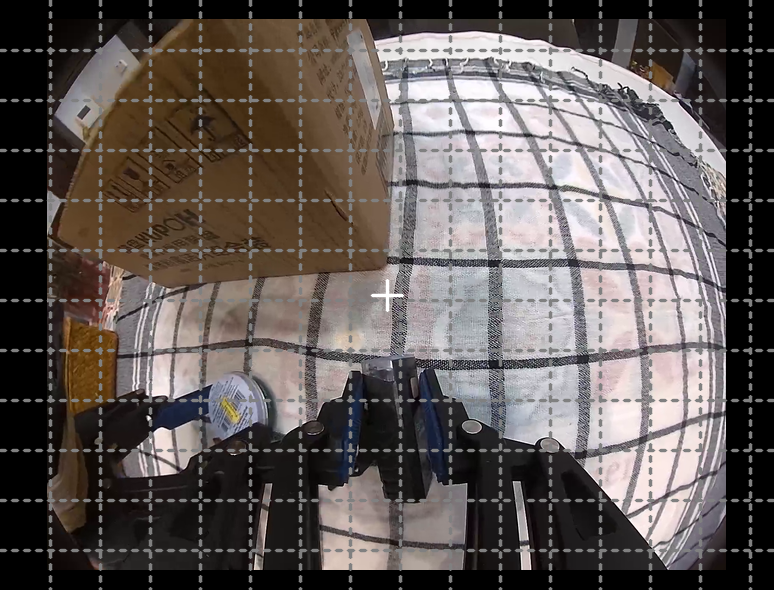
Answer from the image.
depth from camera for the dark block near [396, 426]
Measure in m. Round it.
It's roughly 0.10 meters from the lens.
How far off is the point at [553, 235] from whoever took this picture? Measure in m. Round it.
About 0.14 meters.
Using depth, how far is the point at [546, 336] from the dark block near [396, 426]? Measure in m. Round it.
Close to 0.09 meters.
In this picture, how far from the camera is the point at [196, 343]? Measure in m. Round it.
0.17 meters from the camera.
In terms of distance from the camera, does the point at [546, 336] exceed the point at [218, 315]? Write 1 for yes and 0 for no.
0
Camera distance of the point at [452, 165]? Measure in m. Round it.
Around 0.16 meters.
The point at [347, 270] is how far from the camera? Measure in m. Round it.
The point at [347, 270] sits about 0.15 meters away.
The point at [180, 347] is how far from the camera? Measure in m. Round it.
0.18 meters.
